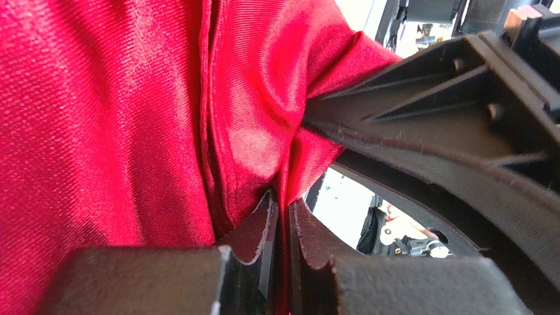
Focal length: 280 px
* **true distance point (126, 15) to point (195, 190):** 5 cm
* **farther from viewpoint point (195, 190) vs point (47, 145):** point (195, 190)
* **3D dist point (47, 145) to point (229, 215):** 6 cm
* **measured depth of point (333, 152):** 14 cm
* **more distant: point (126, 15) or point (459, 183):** point (459, 183)
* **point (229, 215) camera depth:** 11 cm
